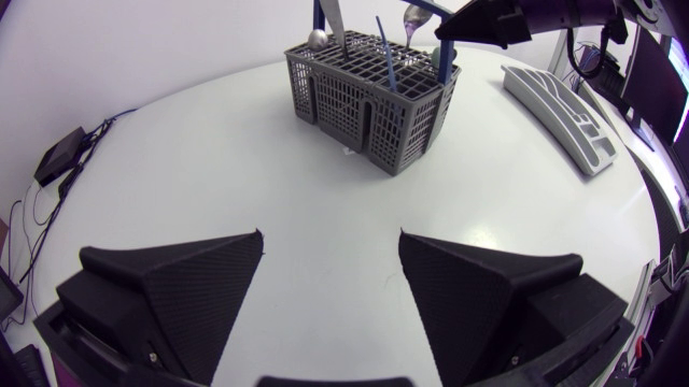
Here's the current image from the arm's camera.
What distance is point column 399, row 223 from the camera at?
roughly 0.274 m
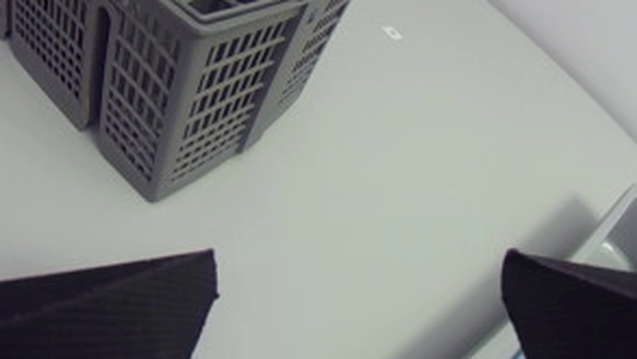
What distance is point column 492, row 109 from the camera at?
roughly 0.449 m
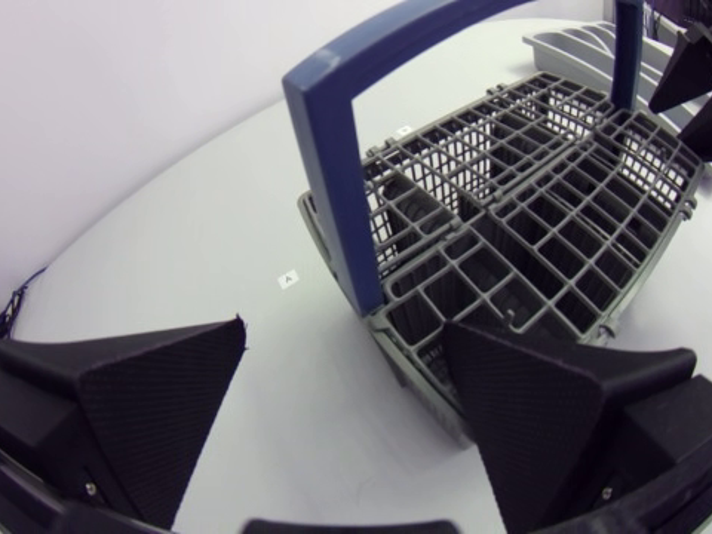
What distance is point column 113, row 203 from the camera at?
roughly 0.506 m
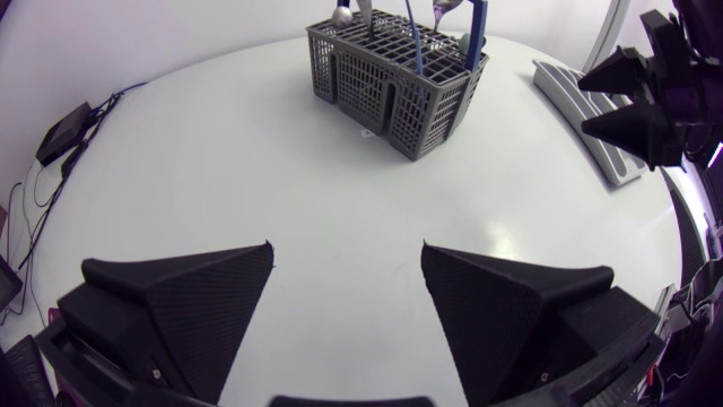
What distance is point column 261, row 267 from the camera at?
roughly 0.090 m
